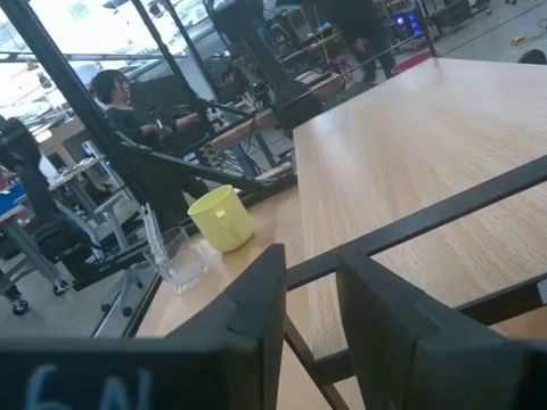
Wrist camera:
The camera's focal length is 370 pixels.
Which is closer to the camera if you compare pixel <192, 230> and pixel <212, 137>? pixel <192, 230>
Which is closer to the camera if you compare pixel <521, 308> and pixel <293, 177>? pixel <521, 308>
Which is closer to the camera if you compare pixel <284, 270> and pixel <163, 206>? pixel <284, 270>
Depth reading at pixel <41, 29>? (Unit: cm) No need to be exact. ~67 centimeters
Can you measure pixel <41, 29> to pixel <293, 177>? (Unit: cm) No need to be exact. ~54 centimeters
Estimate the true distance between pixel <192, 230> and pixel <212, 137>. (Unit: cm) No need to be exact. ~133 centimeters
